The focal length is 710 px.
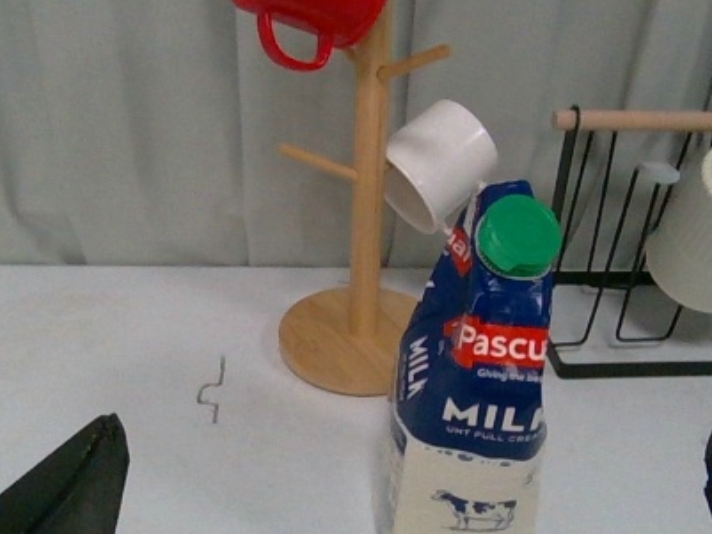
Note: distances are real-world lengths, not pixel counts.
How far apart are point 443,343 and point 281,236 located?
31.5 cm

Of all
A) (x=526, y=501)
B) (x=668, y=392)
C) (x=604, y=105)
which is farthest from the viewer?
(x=604, y=105)

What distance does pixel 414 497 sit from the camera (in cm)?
32.0

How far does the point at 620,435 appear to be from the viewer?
1.524 ft

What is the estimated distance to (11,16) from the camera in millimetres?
489

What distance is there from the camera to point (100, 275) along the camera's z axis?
617mm

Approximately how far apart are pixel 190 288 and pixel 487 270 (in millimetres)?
380

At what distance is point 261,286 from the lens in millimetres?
608

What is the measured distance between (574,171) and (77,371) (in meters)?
0.400

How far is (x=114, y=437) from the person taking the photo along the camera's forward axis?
0.310 feet

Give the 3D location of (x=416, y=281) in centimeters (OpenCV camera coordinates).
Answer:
(5.2, 1.2, 61.8)

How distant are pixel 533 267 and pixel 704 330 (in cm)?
36.4

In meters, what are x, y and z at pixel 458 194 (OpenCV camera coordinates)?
(0.069, -0.049, 0.479)

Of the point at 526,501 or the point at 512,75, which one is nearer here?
the point at 526,501

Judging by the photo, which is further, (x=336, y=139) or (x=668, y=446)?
(x=336, y=139)

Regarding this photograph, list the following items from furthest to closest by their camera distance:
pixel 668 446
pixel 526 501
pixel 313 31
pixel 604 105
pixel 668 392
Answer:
1. pixel 604 105
2. pixel 668 392
3. pixel 668 446
4. pixel 313 31
5. pixel 526 501

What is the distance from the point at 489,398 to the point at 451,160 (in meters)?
0.221

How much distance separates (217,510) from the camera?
1.314 ft

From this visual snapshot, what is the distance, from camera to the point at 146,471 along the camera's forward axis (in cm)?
42.4

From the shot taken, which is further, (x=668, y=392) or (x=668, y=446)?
(x=668, y=392)

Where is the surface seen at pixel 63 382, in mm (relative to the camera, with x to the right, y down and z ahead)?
(-207, 81, 493)

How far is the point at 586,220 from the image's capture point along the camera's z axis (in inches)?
23.37

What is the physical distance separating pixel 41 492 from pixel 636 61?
0.543m
